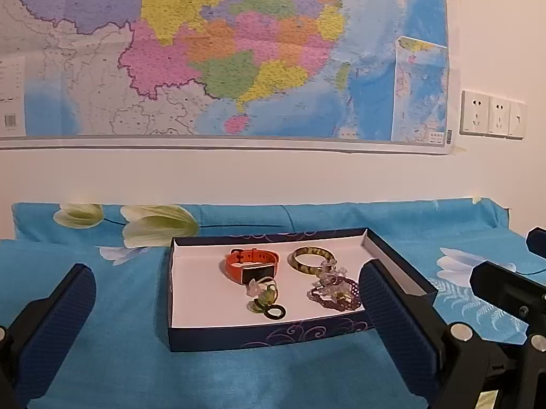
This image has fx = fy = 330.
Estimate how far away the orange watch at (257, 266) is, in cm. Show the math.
Actual span ~ 6.3 cm
Edges: (225, 266), (277, 266)
Span in pixels = 277 - 225 = 52 px
Distance from the camera = focal length * actual span / span in pixels = 330 * 6.3 / 52 = 40.0 cm
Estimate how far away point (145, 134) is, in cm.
49.1
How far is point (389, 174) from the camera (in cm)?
53.6
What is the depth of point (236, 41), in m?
0.464
